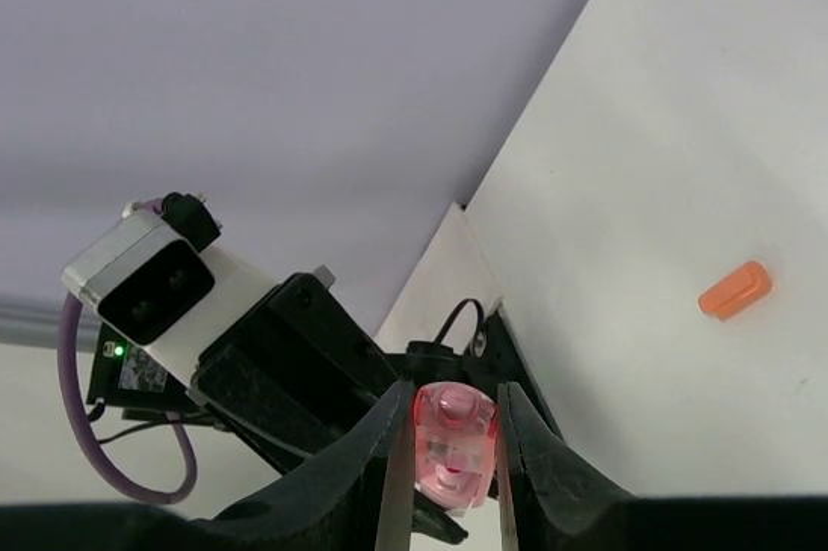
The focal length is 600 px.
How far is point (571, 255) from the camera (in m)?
0.549
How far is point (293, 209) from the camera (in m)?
0.693
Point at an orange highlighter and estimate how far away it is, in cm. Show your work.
Location: (747, 284)
Endpoints: (704, 313), (767, 271)
Size in the image = √((767 - 704)² + (313 - 271)²) = 76 px
Actual size ≈ 4.6 cm
Depth = focal length · actual size / size in the image = 600 · 4.6 / 76 = 36.3 cm
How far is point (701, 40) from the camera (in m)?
0.458
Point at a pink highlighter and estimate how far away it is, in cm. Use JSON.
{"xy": [455, 417], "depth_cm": 18.5}
